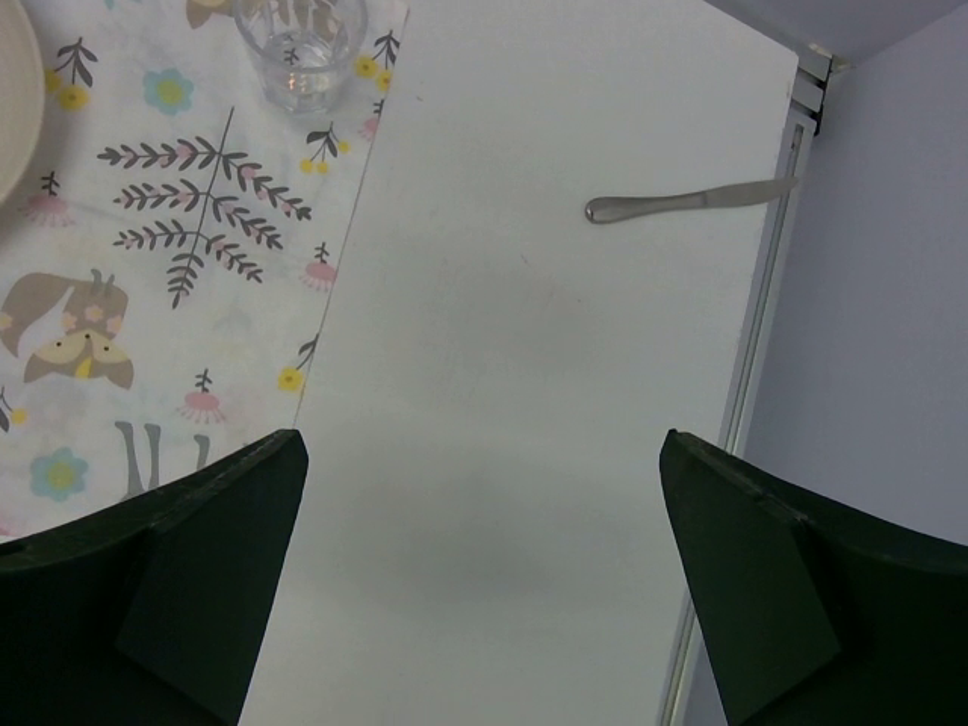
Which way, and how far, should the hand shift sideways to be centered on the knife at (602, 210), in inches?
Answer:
Right by 3.3 inches.
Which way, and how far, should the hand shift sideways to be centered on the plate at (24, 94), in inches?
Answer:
Left by 9.1 inches.
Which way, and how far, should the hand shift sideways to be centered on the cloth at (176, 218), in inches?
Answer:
Left by 6.6 inches.
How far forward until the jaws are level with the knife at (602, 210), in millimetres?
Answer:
About 264 millimetres.
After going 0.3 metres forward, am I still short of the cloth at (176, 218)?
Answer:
No.
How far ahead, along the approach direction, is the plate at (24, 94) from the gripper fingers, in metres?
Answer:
About 0.212 metres.
